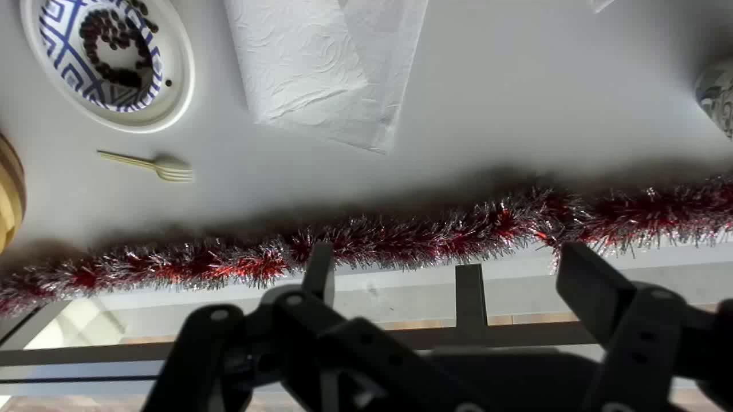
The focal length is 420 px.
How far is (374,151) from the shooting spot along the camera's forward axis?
1.859ft

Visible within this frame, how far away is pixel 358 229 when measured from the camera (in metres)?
0.611

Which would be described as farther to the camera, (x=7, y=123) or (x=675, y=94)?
(x=7, y=123)

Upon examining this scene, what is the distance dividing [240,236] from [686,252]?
649mm

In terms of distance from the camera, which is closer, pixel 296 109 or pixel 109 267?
pixel 296 109

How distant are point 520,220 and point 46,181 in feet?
2.445

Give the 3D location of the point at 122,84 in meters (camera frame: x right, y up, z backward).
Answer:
(-0.331, 0.167, -0.565)

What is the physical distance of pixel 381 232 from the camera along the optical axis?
0.602 meters

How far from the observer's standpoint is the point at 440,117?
0.525 meters

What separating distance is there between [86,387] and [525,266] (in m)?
0.920

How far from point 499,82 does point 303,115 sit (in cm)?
24.4

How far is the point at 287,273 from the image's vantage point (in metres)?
0.684

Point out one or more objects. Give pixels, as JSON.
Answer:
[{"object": "cup", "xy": [718, 96]}]

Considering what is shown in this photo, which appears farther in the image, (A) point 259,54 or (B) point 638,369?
(A) point 259,54

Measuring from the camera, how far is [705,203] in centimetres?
51.1

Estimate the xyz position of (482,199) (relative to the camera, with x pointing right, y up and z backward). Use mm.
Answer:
(157, 11, -582)

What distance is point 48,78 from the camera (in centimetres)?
58.2

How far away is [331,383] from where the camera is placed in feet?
0.319
